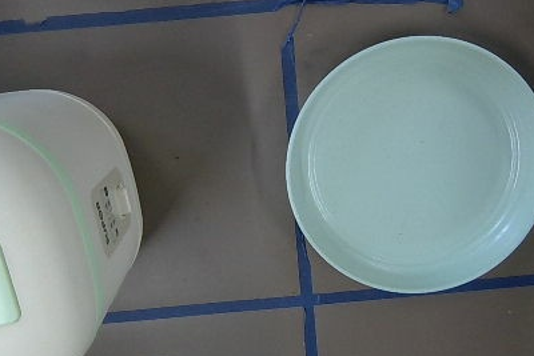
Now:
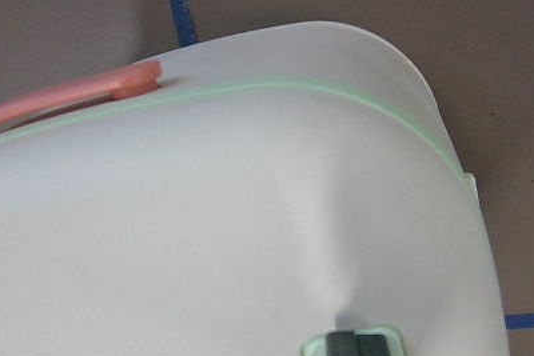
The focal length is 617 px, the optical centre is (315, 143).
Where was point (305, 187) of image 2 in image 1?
out of view
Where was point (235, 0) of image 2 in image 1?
out of view
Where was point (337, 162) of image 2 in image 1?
out of view
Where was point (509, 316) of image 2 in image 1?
[200, 305]
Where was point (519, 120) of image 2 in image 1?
[195, 162]
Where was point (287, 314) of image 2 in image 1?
out of view
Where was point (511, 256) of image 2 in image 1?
[198, 259]
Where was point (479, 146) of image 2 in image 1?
[170, 179]
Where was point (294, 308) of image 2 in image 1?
out of view
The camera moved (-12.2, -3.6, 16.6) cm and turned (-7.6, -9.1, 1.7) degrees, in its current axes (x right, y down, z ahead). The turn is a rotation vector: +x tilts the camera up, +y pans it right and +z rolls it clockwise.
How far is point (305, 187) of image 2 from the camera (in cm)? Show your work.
Same point in image 1: out of view, so can't triangulate
Estimated depth ≈ 14.7 cm
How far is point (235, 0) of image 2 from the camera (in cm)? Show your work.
Same point in image 1: out of view, so can't triangulate
Estimated depth ≈ 31.2 cm
